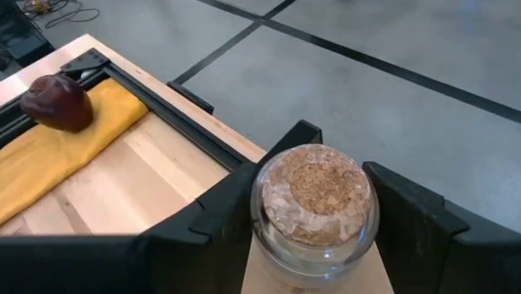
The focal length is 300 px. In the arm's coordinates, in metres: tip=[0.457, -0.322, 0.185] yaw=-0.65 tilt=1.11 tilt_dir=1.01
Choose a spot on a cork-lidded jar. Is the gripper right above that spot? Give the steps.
Cork-lidded jar: pixel (313, 204)
Going straight down, the gripper lands at: (312, 178)
Gap right in the picture ~ 0.001 m
Gap up in the picture ~ -0.022 m
Picture right, in the arm's axes = (cos(yaw), sin(yaw)) = (cos(-0.65), sin(-0.65)) = (0.796, -0.605)
Picture up, in the arm's axes = (-sin(yaw), cos(yaw)) = (0.605, 0.796)
Move = gap right * picture right + gap up * picture up = 0.001 * (0.796, -0.605) + (-0.022) * (0.605, 0.796) = (-0.013, -0.018) m
New position = tip + move = (0.457, -0.322) + (-0.013, -0.018) = (0.444, -0.340) m
Length of the move = sqrt((-0.013)**2 + (-0.018)**2) = 0.022 m
Lined up (within 0.02 m)? 0.022 >= 0.02, so no
